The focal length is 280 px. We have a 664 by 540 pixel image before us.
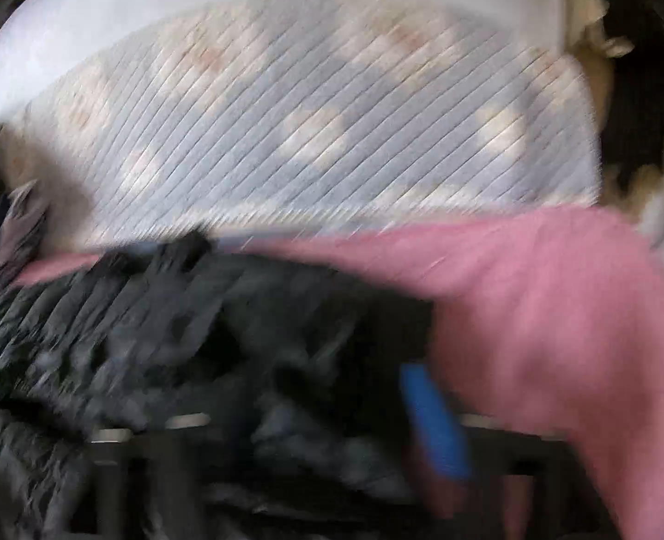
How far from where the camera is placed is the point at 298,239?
366mm

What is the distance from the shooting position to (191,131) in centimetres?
36.5

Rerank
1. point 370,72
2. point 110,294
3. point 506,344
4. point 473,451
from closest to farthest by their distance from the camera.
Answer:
1. point 473,451
2. point 506,344
3. point 110,294
4. point 370,72

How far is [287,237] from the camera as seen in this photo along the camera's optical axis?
371mm

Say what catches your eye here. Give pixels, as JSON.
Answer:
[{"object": "jacket", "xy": [150, 349]}]

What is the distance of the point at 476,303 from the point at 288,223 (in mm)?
252

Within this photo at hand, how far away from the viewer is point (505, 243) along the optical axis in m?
0.294

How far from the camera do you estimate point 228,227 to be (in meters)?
0.371

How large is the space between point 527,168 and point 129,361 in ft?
1.845

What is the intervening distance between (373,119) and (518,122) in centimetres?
24.4

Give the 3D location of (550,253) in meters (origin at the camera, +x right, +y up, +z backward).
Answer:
(0.242, 0.023, -0.247)

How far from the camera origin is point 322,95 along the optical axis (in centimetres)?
35.4

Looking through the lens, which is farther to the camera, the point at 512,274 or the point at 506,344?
the point at 512,274

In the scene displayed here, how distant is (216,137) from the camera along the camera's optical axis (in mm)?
370

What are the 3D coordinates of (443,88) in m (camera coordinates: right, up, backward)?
(0.167, 0.277, -0.342)

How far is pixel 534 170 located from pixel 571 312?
0.963 ft

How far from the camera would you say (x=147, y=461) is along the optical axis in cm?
5.0

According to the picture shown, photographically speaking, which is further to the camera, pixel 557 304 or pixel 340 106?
pixel 340 106
